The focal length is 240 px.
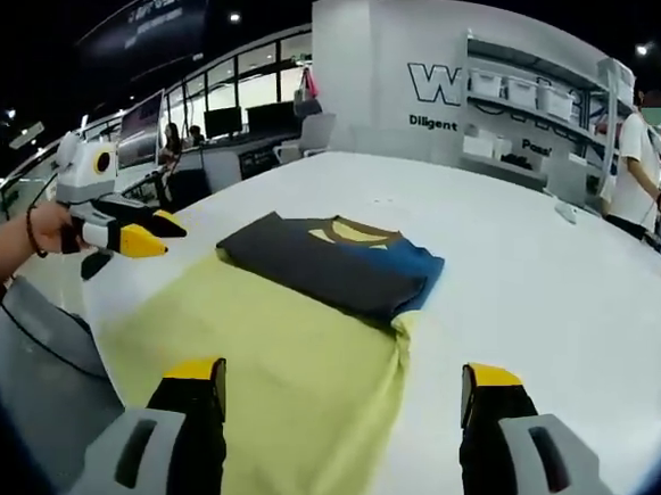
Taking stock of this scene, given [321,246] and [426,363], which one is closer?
[426,363]

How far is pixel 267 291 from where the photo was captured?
0.29m

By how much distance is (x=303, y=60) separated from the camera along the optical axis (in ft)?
9.18

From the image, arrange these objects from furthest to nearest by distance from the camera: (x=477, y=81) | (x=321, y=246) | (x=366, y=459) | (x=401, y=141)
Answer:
(x=477, y=81), (x=401, y=141), (x=321, y=246), (x=366, y=459)

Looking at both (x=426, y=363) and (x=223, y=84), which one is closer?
(x=426, y=363)

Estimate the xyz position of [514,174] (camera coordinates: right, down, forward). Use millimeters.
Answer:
(1558, -640, 1535)

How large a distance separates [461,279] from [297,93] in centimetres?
274.3

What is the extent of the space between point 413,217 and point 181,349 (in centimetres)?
45.6

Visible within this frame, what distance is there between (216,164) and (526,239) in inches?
97.64

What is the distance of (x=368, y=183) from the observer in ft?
2.21

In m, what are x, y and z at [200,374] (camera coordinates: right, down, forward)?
(-0.055, 0.053, 0.080)

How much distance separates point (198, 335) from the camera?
0.23 m

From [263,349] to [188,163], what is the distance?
111.24 inches

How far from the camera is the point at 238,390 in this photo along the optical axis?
178 mm

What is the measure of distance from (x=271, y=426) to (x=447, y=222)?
461 millimetres

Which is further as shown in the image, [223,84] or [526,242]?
[223,84]

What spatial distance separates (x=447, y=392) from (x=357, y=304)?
0.14 m

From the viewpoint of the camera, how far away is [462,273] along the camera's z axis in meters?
0.31

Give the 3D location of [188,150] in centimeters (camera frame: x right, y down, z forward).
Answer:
(-164.4, -112.3, 225.7)

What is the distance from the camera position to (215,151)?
2.06 metres

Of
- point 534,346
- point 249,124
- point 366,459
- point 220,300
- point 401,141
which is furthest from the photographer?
point 249,124

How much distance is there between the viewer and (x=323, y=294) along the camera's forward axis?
11.07 inches

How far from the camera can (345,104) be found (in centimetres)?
229.8
